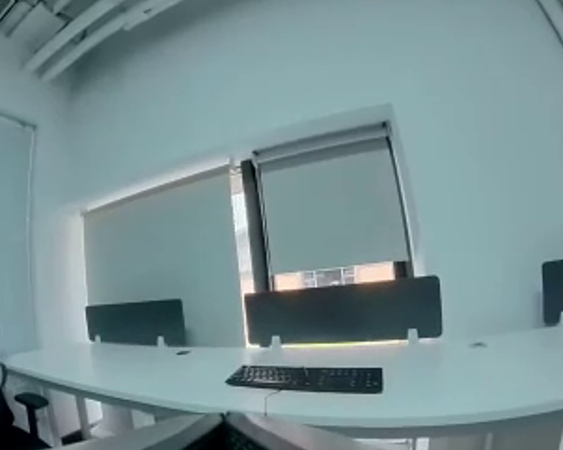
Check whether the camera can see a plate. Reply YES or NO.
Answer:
NO
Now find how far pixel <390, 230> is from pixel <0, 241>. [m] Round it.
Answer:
Pixel <0, 241> and pixel <390, 230> sit about 2.3m from each other.
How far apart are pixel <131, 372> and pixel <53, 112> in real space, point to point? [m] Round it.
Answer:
The vector from pixel <131, 372> to pixel <53, 112> has a length of 2.1m.
